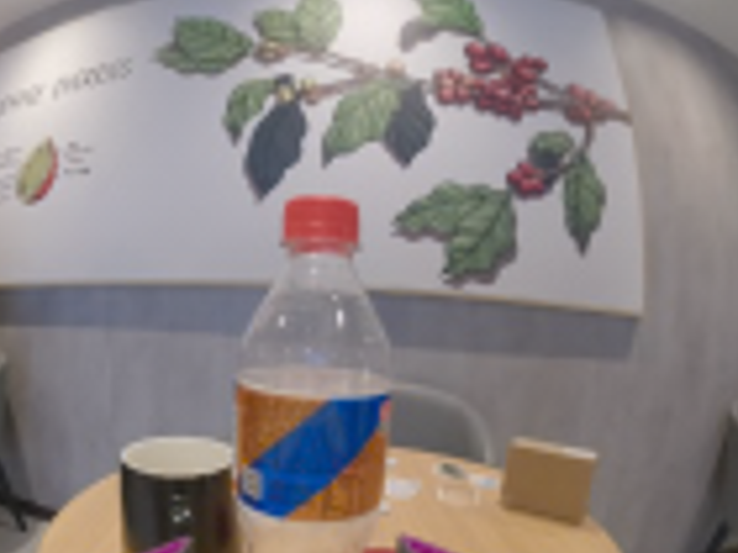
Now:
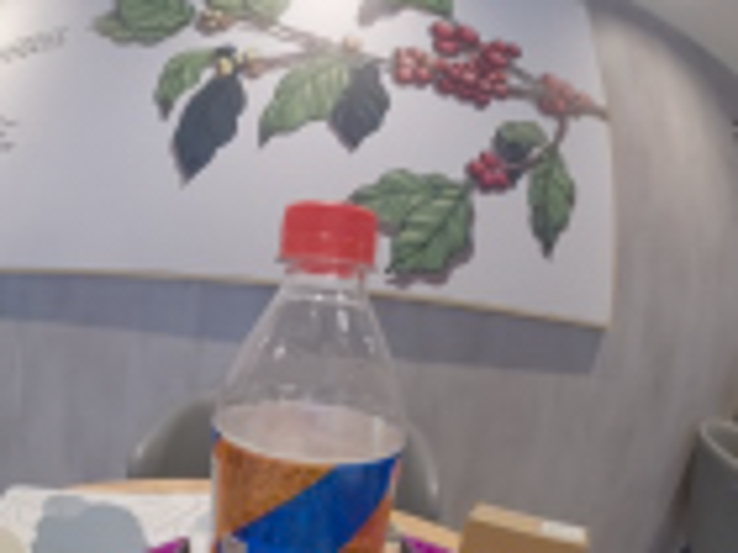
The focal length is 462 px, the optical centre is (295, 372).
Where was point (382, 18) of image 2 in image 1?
[420, 42]
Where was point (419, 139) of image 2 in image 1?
[463, 153]
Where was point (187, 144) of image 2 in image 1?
[258, 166]
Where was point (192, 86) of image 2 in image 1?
[257, 113]
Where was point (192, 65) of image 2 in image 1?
[255, 94]
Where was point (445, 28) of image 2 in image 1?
[478, 48]
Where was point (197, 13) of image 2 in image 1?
[254, 44]
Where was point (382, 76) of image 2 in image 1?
[426, 97]
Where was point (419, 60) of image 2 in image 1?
[457, 80]
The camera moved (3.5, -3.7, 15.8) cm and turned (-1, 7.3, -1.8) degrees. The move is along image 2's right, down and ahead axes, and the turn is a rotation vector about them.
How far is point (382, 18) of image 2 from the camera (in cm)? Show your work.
Match in image 1: (420, 42)
Lens distortion: too large to triangulate
Depth by eye: about 103.8 cm
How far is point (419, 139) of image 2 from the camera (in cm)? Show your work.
Match in image 1: (463, 153)
Lens distortion: too large to triangulate
Depth by eye: about 109.9 cm
